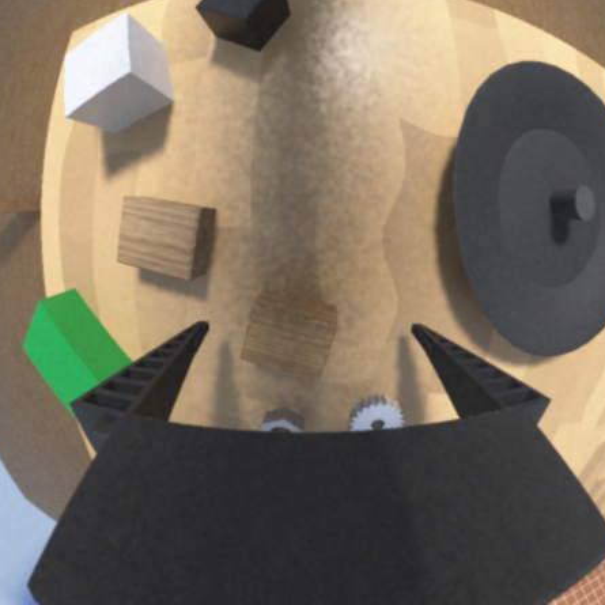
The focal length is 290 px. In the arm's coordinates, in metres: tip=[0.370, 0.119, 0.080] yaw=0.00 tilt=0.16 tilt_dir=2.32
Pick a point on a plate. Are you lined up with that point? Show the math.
Plate: at (514, 222)
Going straight down, the gripper lands at: (314, 312)
Gap right in the picture: about 0.115 m
Gap up in the picture: about 0.057 m
Picture right, in the arm's axes = (cos(yaw), sin(yaw)) = (cos(0.00), sin(0.00)) = (1.000, 0.000)
Picture up, in the arm's axes = (-sin(yaw), cos(yaw)) = (0.000, 1.000)
Move = gap right * picture right + gap up * picture up = 0.115 * (1.000, 0.000) + 0.057 * (0.000, 1.000) = (0.115, 0.057) m
New position = tip + move = (0.370, 0.119) + (0.115, 0.057) = (0.485, 0.176) m
Length of the move = sqrt(0.115^2 + 0.057^2) = 0.128 m
Lined up (within 0.02 m)? 0.128 >= 0.02, so no
